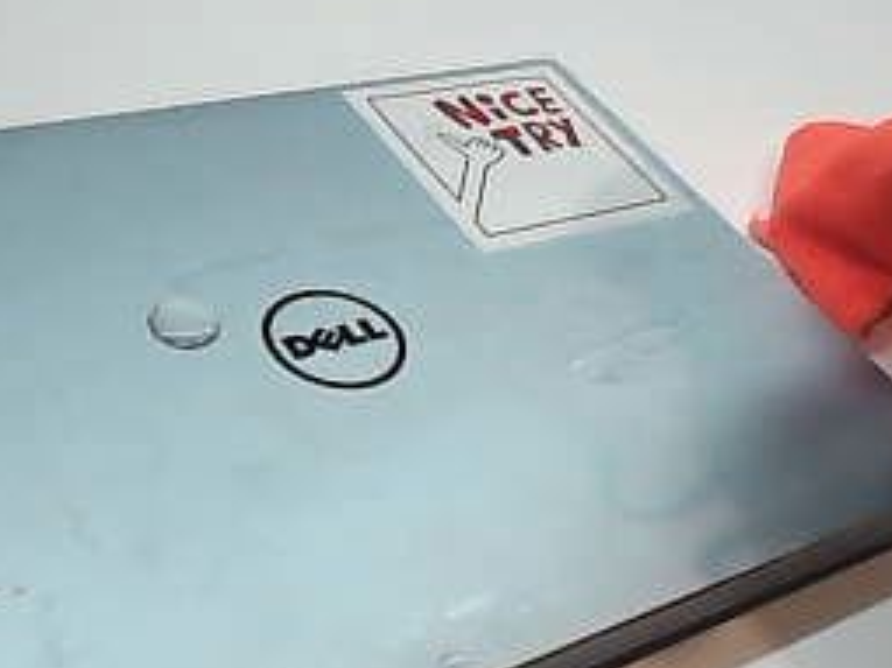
Query: If the orange-red rag stays put and the silver-grey laptop is nudged sideways toward it, is the silver-grey laptop nudged right or left? Format: JSON
Result: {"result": "right"}
Query: Which way should I push the silver-grey laptop to get it farther from the orange-red rag: left or right, from the camera's view? Format: JSON
Result: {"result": "left"}
Query: To fill a windowsill from end to end, which would you need a greater number of, the silver-grey laptop or the dark oval logo? Format: JSON
Result: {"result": "the dark oval logo"}
Query: Would placing the silver-grey laptop require more free space than placing the dark oval logo? Format: JSON
Result: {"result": "yes"}
